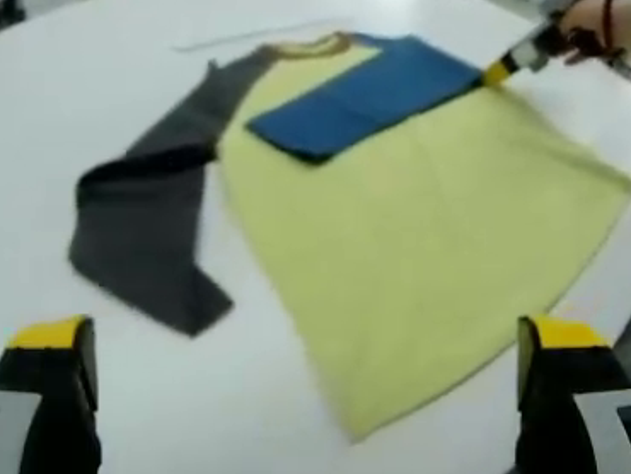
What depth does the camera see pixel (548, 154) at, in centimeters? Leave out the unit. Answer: 31.7
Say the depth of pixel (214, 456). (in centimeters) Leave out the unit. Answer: 16.3
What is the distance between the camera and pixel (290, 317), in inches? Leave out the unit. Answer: 8.5
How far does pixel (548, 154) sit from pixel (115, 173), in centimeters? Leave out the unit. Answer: 42.0
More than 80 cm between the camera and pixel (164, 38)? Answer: Nope.
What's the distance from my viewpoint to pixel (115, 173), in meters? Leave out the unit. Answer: 0.274
